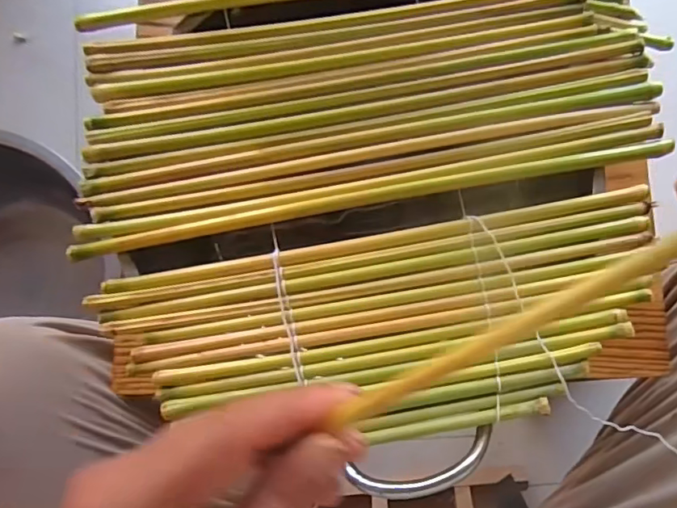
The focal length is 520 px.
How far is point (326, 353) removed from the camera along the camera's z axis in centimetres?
27.4

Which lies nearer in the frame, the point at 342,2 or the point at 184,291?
the point at 184,291

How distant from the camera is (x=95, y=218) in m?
0.299

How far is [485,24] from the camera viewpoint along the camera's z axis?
12.54 inches

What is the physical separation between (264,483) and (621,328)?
0.629ft

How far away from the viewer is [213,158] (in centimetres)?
33.1

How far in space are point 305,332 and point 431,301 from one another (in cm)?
6.9

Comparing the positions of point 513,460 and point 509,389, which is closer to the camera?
point 509,389

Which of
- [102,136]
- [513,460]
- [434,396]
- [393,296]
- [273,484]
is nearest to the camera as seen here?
[273,484]

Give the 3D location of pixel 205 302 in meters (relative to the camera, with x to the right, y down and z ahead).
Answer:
(-0.068, 0.027, 0.287)

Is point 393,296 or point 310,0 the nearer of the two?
point 393,296

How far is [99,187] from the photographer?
12.03 inches

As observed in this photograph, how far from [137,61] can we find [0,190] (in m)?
0.761

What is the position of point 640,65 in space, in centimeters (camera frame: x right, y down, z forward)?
(17.1, -10.6, 28.1)

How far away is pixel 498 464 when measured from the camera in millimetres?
723

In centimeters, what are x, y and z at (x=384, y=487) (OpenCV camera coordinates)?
(2.4, 11.9, 25.6)

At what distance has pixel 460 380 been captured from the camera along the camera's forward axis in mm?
255

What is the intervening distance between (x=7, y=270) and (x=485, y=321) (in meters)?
0.801

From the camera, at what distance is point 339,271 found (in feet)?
0.936

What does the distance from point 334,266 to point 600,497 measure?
256 mm

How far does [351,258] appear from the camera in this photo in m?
0.286

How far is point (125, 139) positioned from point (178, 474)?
8.61 inches

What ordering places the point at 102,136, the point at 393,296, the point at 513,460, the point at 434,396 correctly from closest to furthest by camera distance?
the point at 434,396 < the point at 393,296 < the point at 102,136 < the point at 513,460
